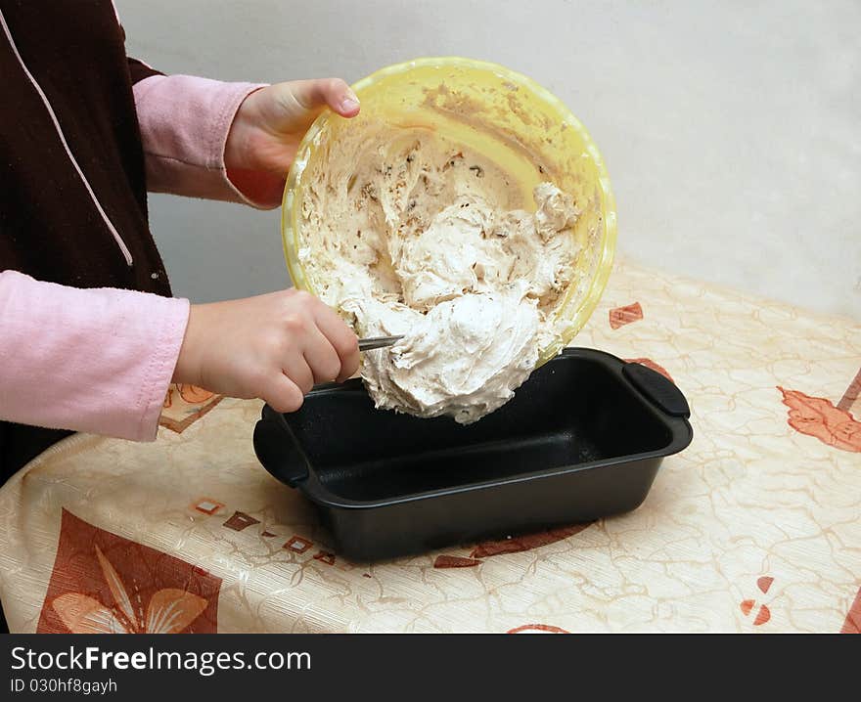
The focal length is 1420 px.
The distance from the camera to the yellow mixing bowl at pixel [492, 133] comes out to 97.3 cm.
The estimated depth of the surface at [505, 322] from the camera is 88.3 cm.
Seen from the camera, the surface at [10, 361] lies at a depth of 79.1 cm.
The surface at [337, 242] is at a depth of 94.7 cm.
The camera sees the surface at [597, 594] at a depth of 84.5 cm.
